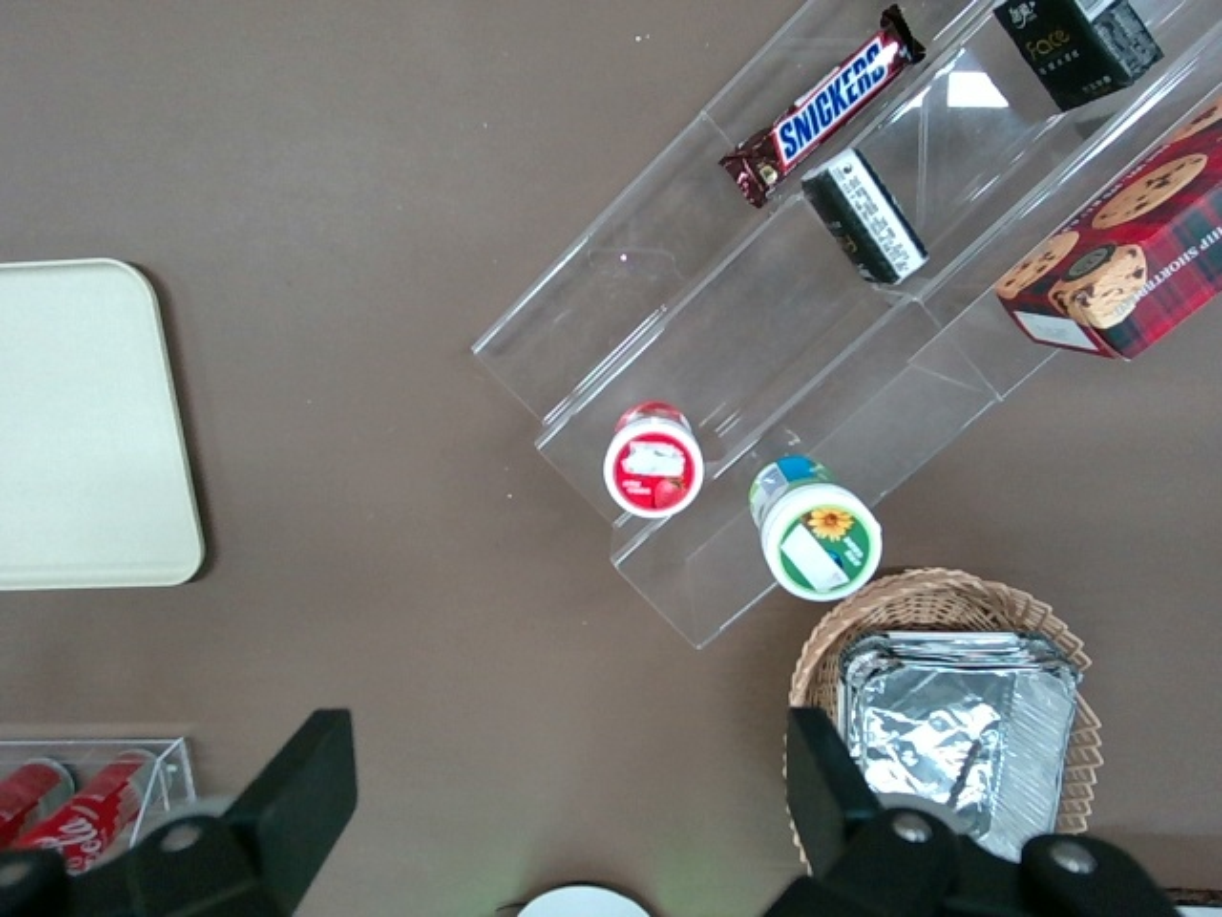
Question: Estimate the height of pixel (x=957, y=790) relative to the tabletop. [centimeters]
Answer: 5.5cm.

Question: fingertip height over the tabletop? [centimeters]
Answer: 42.9cm.

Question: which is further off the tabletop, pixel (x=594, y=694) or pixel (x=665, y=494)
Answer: Pixel (x=665, y=494).

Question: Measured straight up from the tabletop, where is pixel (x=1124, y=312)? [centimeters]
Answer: 23.5cm.

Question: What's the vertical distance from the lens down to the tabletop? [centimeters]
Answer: 56.6cm.

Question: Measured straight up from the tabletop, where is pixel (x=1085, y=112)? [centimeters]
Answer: 10.3cm.

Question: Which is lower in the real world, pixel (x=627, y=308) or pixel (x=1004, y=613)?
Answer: Pixel (x=627, y=308).

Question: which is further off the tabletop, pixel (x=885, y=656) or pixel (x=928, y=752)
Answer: Pixel (x=885, y=656).

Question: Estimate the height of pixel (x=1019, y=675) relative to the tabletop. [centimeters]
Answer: 6.9cm.

